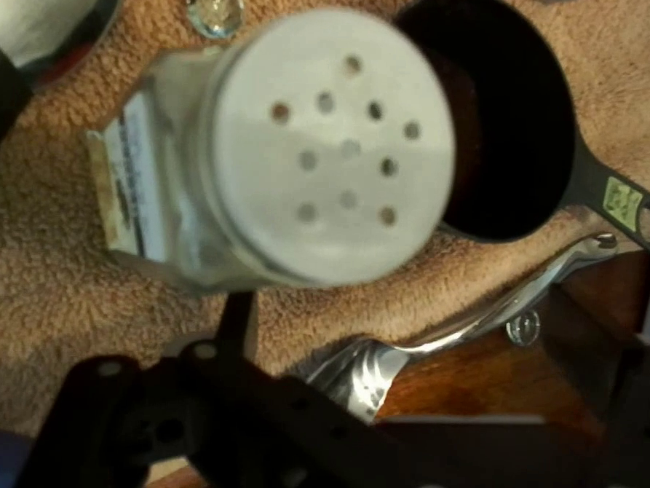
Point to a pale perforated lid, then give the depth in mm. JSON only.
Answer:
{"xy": [333, 149], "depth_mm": 76}

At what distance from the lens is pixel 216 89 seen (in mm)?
69

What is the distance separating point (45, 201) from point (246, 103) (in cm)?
10.3

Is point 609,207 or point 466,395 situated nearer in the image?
point 609,207

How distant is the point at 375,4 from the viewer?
0.201 meters

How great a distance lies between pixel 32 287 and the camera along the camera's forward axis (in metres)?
0.145

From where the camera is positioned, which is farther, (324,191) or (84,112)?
(84,112)

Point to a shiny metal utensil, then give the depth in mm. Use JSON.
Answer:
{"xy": [448, 332], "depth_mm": 227}

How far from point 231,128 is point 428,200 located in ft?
0.109

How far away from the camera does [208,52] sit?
0.278 ft

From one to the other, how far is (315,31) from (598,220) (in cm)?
23.6

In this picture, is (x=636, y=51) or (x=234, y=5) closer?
(x=234, y=5)

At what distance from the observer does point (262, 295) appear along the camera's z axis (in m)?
0.183

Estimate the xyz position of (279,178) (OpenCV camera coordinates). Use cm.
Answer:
(-0.6, -0.9, 7.2)

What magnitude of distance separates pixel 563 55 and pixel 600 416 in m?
0.186

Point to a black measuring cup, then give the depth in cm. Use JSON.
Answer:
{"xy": [512, 123], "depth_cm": 21.8}

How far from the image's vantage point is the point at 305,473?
81 millimetres

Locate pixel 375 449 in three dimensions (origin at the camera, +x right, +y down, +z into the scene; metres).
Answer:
(0.007, 0.030, 0.079)

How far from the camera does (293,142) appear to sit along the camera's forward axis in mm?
73

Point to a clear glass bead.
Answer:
[523,327]

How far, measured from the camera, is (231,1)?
17.2 centimetres
